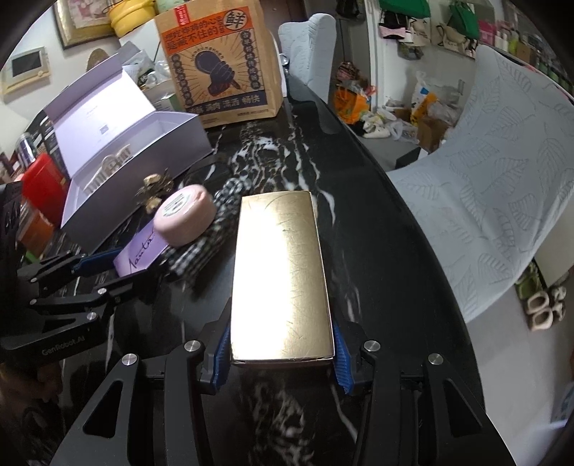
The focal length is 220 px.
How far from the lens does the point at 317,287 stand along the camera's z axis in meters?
0.099

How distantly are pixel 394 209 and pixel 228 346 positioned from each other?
158 mm

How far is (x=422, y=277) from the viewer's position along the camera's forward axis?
127 mm

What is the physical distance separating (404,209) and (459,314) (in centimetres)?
9.6

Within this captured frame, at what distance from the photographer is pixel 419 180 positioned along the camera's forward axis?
1.736 feet

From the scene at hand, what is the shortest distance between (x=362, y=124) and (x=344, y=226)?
1.823m

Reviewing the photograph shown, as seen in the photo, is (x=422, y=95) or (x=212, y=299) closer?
(x=212, y=299)

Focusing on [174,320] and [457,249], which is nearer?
[174,320]

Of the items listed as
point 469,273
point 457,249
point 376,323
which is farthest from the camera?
point 457,249

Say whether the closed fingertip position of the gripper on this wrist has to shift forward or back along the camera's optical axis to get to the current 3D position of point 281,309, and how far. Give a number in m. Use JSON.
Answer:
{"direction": "back", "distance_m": 0.035}

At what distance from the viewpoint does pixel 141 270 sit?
0.474 feet

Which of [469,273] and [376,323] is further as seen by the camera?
[469,273]

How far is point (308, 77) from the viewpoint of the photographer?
18.01 inches

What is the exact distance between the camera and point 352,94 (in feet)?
4.811

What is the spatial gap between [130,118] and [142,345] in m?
0.431

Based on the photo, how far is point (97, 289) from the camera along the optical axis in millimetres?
108

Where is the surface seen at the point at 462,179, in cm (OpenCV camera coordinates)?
(49.7, -18.0, 44.2)

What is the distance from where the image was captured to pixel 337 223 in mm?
165

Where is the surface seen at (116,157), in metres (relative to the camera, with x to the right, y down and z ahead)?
(-0.283, -0.148, 0.276)

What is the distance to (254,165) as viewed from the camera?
9.05 inches

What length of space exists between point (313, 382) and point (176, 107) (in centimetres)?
52.9

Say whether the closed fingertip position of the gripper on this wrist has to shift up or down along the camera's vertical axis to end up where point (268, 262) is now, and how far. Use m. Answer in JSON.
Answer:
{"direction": "up", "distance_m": 0.028}

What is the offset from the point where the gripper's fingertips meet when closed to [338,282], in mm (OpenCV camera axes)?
(35, -12, 9)

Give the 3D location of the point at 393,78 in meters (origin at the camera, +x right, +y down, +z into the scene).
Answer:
(0.957, -1.443, 1.332)

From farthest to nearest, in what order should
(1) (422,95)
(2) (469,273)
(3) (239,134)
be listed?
(1) (422,95)
(2) (469,273)
(3) (239,134)

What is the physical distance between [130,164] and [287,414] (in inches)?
10.84

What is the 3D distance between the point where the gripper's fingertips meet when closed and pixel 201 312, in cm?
5.9
